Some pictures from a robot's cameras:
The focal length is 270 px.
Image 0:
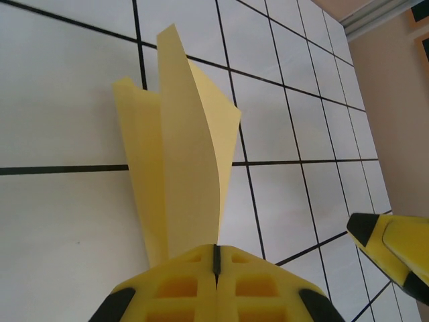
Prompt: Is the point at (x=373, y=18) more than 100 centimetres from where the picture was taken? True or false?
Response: false

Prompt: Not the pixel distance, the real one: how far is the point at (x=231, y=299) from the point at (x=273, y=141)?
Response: about 25.1 centimetres

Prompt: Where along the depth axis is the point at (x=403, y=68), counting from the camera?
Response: about 54.8 centimetres

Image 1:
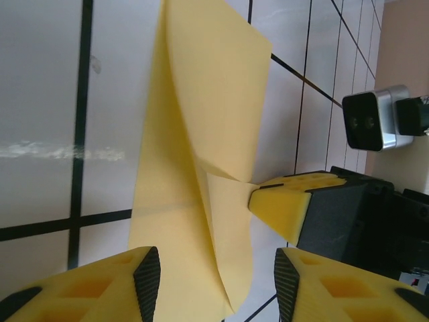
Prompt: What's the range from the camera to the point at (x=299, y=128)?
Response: about 24.6 centimetres

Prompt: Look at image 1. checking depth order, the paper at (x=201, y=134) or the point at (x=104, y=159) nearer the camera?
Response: the point at (x=104, y=159)

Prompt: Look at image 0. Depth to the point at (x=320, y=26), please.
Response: about 47.9 centimetres

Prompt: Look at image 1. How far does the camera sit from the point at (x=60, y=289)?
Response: about 6.4 centimetres

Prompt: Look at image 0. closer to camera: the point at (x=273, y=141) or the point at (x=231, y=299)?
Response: the point at (x=231, y=299)

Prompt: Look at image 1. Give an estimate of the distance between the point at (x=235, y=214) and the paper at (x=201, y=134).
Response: about 6.3 centimetres

